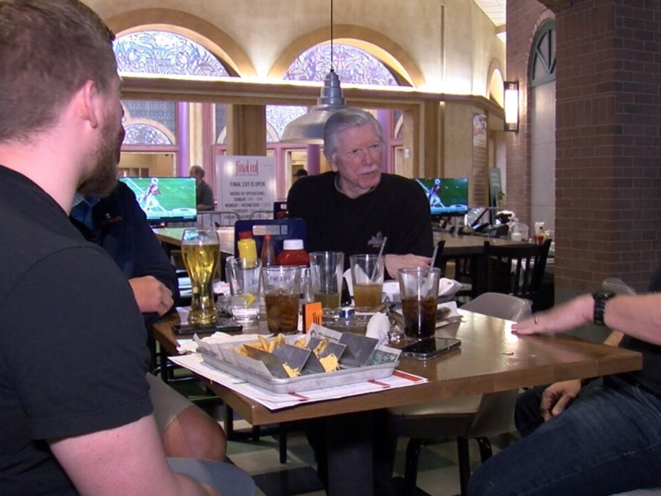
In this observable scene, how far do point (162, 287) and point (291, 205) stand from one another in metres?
1.28

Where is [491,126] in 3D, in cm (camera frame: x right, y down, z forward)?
(323, -243, 1554)

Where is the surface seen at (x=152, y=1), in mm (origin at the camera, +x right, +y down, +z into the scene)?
(-2407, -3337, 10658)

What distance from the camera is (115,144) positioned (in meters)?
1.20

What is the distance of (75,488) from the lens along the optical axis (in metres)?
1.08

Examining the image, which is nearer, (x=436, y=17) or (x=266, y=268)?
(x=266, y=268)

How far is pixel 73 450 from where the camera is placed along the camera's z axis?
3.12 ft

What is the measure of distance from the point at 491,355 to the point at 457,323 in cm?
44

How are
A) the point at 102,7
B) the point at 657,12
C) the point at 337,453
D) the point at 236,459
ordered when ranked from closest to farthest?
the point at 337,453 → the point at 236,459 → the point at 657,12 → the point at 102,7

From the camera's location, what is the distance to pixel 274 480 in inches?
128

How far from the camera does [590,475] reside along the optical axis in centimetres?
175

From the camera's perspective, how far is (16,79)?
1.03 m

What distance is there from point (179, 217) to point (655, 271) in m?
5.74

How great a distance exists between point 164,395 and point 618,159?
395 cm

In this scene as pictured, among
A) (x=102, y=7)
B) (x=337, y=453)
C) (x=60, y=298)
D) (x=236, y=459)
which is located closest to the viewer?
(x=60, y=298)

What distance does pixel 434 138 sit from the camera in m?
12.8

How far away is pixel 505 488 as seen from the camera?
5.86ft

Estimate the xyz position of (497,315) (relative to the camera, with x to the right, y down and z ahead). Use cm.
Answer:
(58, 23, 266)

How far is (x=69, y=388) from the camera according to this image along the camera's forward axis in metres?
0.93

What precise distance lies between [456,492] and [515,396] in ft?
2.35

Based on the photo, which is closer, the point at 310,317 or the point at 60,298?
the point at 60,298

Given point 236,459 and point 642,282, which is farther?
point 642,282

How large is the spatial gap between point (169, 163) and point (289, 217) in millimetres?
14484
